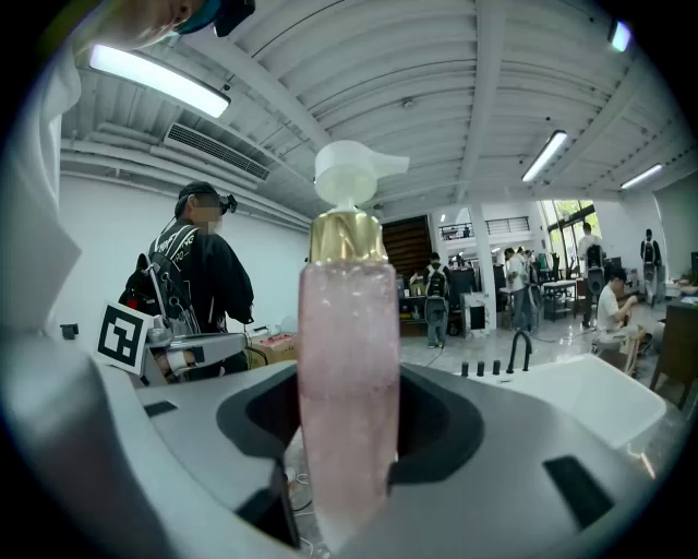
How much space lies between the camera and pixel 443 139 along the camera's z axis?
4.987 ft

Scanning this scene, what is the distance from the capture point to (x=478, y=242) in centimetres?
279.2

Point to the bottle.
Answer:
(348, 359)

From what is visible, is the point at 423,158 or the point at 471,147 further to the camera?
the point at 423,158

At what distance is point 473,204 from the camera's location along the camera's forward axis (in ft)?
9.074

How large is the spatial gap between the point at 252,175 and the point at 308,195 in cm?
118.3

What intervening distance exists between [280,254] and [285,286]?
1.909 feet

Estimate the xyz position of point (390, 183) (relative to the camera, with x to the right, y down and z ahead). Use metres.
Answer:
(0.676, -1.639, 2.574)

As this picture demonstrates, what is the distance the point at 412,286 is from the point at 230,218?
11.365 ft

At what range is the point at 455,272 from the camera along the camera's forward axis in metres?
3.136

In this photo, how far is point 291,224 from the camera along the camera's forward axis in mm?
2927

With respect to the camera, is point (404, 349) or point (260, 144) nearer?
point (260, 144)

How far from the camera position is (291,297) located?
9.791ft

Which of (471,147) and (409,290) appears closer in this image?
(471,147)

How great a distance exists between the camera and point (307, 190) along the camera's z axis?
8.186ft

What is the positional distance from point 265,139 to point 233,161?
1.382ft

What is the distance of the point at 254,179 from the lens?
168.5cm

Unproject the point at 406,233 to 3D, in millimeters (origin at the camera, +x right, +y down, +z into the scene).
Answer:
(1477, -1247, 4262)
